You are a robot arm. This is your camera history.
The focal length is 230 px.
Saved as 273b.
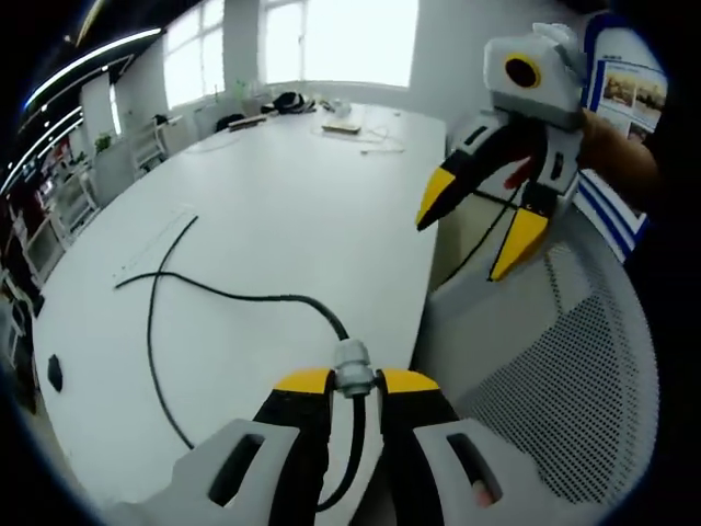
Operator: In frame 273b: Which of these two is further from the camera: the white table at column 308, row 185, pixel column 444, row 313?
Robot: The white table at column 308, row 185.
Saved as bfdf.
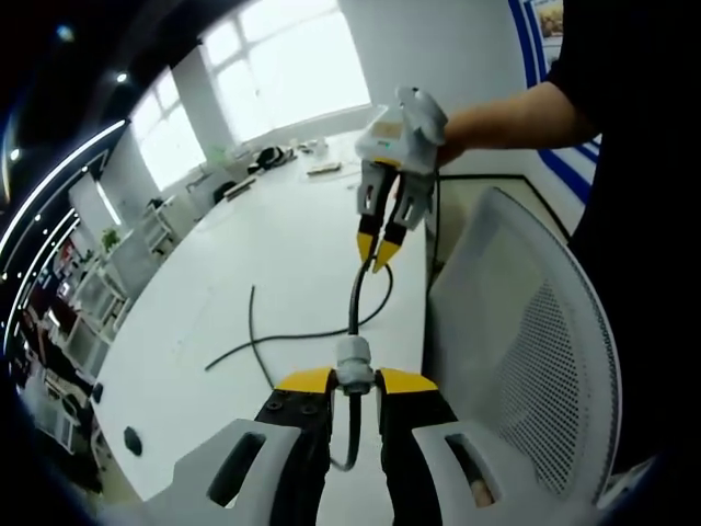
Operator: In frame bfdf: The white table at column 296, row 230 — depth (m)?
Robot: Approximately 0.701 m.
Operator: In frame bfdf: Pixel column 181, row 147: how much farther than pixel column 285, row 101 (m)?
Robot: Approximately 0.356 m.
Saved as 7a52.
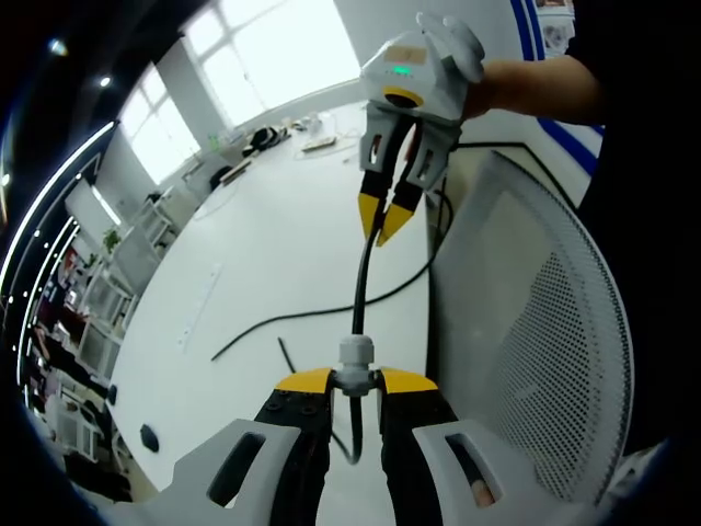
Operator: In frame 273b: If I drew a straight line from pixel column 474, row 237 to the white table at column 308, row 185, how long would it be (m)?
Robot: Approximately 1.529 m.
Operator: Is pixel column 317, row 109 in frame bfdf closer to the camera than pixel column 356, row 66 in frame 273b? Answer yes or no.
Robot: No.
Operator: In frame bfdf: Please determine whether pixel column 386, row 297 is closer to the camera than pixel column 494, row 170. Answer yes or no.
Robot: Yes.
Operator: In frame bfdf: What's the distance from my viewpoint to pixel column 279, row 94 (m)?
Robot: Approximately 1.791 m.
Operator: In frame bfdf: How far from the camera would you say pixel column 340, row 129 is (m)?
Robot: Approximately 1.997 m.
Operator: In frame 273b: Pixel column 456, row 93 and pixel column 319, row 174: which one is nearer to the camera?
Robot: Pixel column 319, row 174.
